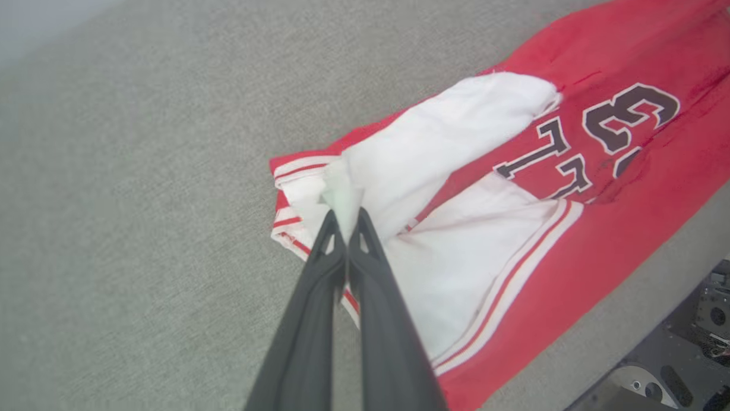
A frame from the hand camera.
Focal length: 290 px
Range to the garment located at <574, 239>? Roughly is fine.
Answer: 19 cm
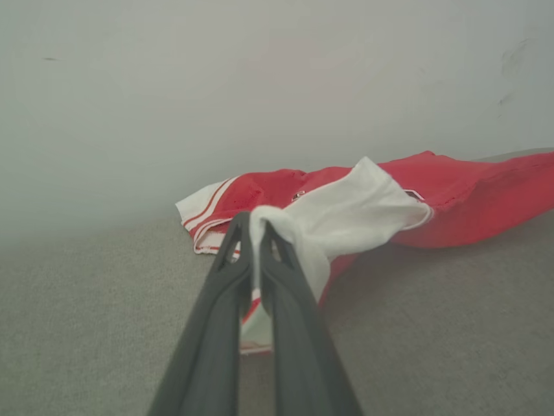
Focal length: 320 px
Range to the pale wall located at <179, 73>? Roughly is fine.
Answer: 45 cm
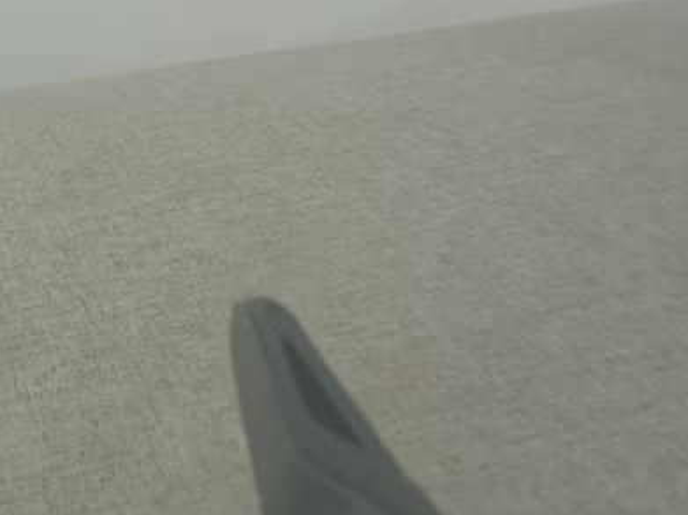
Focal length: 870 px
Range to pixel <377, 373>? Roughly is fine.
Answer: 20 cm
